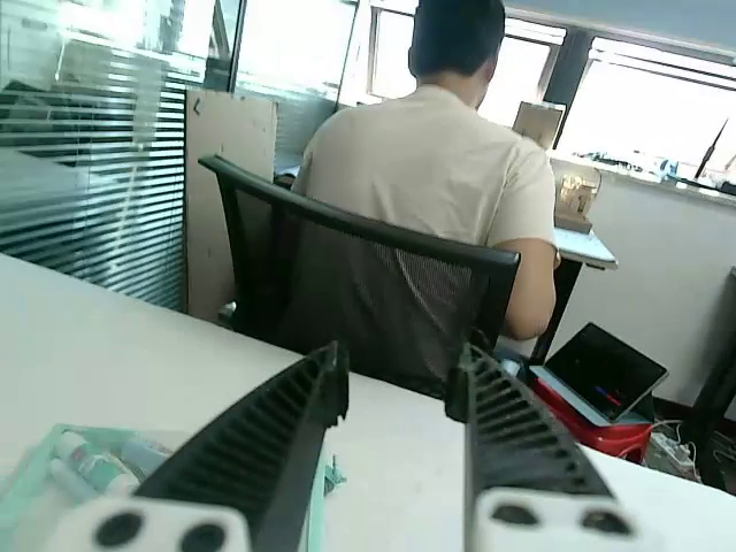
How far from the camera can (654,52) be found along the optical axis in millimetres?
2085

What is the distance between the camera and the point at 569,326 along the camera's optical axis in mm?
2375

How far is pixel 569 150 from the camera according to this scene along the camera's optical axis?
2.30 metres

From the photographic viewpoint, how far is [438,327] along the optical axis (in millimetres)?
732

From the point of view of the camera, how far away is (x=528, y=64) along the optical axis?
7.172 feet

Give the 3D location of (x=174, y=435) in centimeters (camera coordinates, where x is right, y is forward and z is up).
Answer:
(-17.1, 48.0, -15.3)

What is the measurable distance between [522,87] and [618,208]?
0.66 meters

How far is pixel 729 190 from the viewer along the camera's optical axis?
213.5cm

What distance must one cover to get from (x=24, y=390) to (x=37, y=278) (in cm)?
27.8

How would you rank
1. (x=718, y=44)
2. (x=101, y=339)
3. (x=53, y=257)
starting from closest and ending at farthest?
(x=101, y=339), (x=53, y=257), (x=718, y=44)

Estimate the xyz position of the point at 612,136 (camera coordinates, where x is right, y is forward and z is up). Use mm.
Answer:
(1070, 2237, 563)

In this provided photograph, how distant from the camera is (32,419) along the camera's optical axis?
0.47m

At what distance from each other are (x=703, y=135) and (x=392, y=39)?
133.7 cm

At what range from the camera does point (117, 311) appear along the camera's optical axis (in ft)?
2.25

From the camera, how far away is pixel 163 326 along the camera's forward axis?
0.67 metres

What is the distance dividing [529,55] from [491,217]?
1.69 m

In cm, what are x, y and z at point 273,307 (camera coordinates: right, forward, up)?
(-14.2, 83.8, -6.3)

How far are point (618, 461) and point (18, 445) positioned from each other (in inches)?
22.89

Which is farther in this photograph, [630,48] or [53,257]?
[630,48]

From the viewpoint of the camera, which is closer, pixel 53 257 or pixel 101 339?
pixel 101 339

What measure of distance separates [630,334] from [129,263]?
202.6cm

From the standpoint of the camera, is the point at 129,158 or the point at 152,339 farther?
the point at 129,158

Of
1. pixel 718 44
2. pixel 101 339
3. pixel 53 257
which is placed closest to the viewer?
pixel 101 339
